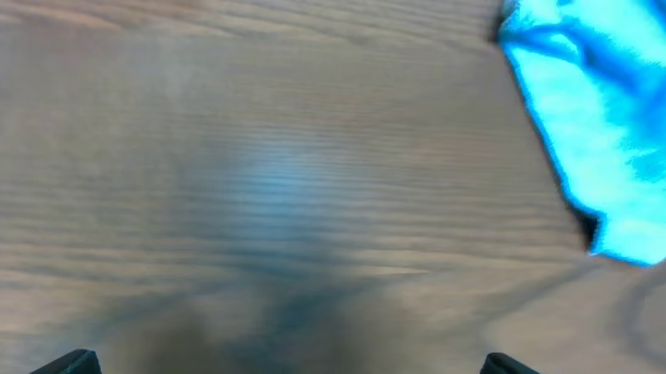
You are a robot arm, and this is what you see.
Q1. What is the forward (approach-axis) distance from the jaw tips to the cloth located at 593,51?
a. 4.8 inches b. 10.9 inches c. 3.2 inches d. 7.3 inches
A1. b

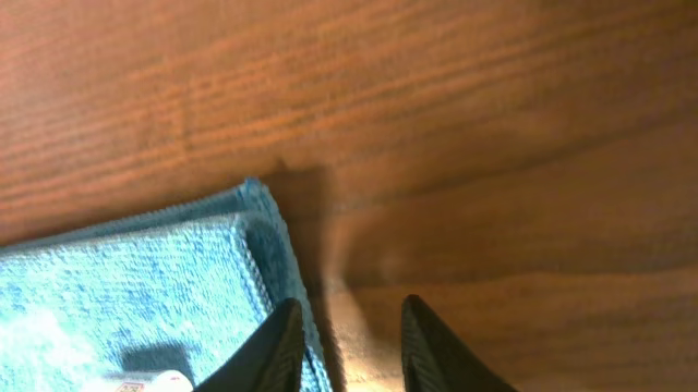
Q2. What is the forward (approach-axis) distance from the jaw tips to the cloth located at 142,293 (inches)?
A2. 0.7 inches

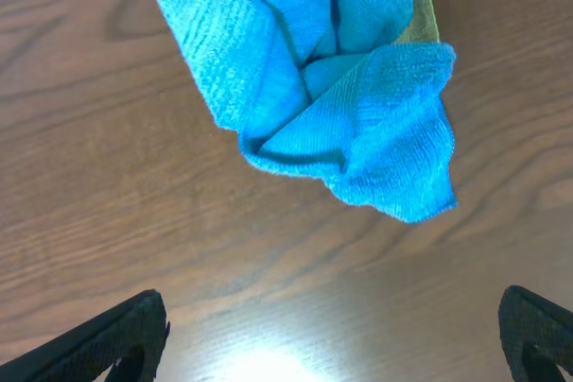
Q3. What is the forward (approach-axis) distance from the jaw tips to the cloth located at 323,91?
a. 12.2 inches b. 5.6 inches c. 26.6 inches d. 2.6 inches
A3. b

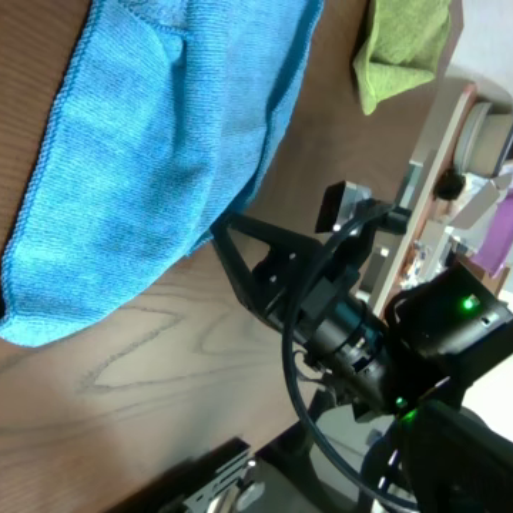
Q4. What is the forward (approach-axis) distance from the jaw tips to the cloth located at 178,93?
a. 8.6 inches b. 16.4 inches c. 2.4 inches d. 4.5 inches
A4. a

